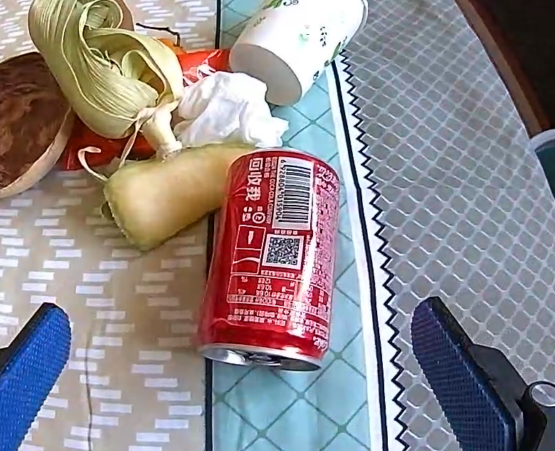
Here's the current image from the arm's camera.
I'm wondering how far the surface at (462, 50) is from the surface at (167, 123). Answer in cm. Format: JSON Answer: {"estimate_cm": 24.0}
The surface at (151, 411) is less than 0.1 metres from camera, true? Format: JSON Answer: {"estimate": false}
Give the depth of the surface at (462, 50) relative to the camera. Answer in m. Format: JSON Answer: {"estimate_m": 0.305}
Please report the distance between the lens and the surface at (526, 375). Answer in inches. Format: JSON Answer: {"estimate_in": 8.0}
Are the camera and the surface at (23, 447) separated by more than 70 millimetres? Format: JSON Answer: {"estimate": true}
